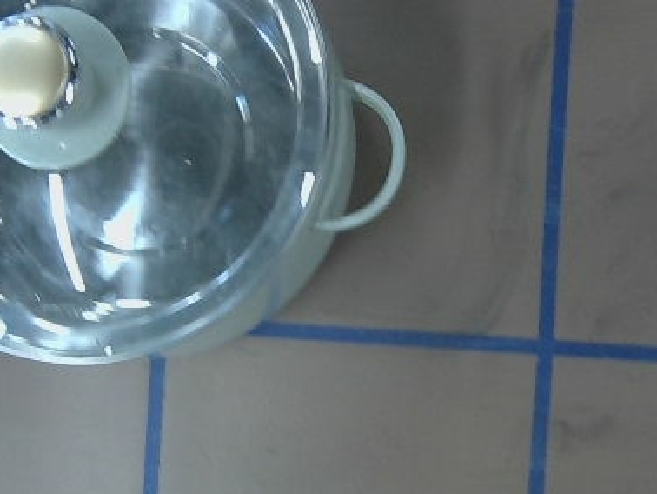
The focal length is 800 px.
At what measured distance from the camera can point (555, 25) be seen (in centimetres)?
50.1

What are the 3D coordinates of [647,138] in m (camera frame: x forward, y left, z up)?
(0.492, -0.195, 0.066)

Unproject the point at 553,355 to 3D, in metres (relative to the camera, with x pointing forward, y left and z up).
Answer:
(0.491, -0.139, -0.067)

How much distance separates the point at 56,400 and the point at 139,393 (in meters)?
0.056

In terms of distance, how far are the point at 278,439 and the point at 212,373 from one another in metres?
0.060

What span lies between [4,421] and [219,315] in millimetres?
232

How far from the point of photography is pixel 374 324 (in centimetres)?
50.3

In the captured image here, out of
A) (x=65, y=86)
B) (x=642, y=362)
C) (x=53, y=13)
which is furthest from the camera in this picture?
(x=642, y=362)

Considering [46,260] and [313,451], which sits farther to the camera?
[313,451]

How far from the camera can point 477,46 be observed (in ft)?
1.657

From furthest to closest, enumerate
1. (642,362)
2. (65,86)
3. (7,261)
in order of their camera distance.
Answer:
(642,362)
(7,261)
(65,86)

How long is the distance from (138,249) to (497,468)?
256 mm

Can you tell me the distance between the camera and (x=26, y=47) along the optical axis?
0.327 m

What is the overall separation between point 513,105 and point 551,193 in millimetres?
60

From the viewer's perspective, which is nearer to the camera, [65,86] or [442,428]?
[65,86]

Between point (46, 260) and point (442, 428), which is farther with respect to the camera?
point (442, 428)

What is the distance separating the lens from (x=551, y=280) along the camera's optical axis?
0.493m

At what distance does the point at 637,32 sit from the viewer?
19.53 inches

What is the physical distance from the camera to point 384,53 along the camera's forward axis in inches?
20.10

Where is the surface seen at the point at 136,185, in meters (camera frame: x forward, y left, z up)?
(0.466, 0.110, 0.035)

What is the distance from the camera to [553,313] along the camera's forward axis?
492 millimetres

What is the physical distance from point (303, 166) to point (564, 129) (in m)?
0.198

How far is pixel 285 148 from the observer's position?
1.454 ft
